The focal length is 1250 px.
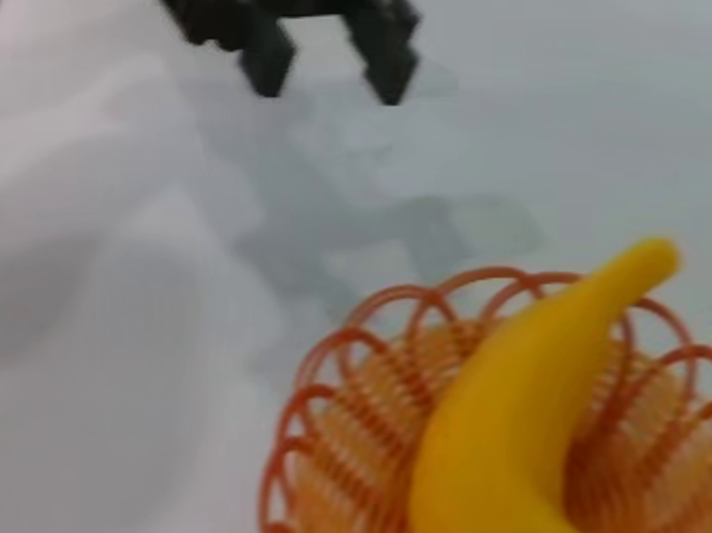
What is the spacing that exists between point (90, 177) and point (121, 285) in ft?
0.330

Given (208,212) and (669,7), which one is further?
(669,7)

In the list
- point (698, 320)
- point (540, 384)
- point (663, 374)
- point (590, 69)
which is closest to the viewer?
point (540, 384)

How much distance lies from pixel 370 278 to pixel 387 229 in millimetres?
42

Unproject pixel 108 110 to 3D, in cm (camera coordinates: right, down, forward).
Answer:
(-12.1, -7.7, 63.7)

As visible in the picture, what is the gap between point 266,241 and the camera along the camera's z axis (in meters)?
0.514

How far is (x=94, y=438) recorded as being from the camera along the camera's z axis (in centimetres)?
40.3

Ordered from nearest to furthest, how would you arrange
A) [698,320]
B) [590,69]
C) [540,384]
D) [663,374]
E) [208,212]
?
[540,384] < [663,374] < [698,320] < [208,212] < [590,69]

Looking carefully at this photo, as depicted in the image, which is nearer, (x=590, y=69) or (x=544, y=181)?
(x=544, y=181)

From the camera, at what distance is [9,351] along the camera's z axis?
0.449 meters

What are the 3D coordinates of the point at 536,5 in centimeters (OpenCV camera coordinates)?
(11.3, -16.4, 78.1)

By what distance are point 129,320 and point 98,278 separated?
0.034m

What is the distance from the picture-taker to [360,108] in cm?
63.7

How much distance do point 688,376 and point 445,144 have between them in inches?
10.08

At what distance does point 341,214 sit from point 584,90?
190 mm

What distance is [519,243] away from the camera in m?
0.507

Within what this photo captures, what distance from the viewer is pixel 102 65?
2.275ft

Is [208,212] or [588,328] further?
[208,212]

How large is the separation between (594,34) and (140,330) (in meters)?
0.384

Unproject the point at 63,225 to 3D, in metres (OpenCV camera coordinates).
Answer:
(-0.119, -0.017, 0.531)

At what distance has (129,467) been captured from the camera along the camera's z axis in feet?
1.279

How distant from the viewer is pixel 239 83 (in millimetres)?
668

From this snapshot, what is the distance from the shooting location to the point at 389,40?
426mm
